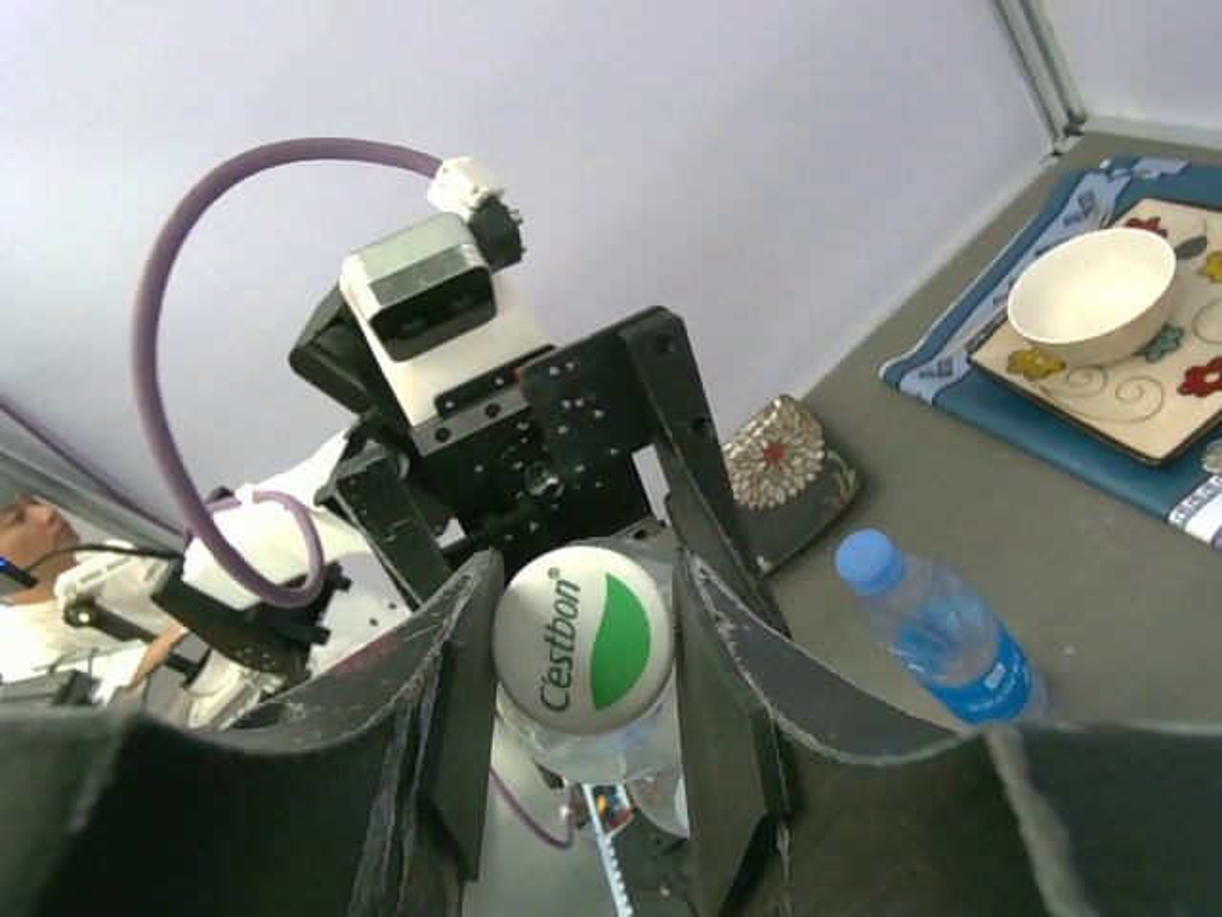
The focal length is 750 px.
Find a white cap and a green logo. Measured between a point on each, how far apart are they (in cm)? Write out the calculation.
White cap: at (583, 629), depth ~ 12.3 cm
Green logo: at (621, 640), depth ~ 12.3 cm
Difference across the image ~ 0.7 cm
Depth difference = 12.3 - 12.3 = 0.0 cm
Total distance = sqrt(difference across the image**2 + depth difference**2) = sqrt(0.7**2 + 0.0**2) = 0.7 cm
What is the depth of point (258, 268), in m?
0.698
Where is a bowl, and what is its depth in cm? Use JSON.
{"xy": [1093, 300], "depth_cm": 61.5}
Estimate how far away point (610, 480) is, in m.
0.280
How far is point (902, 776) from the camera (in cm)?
4.3
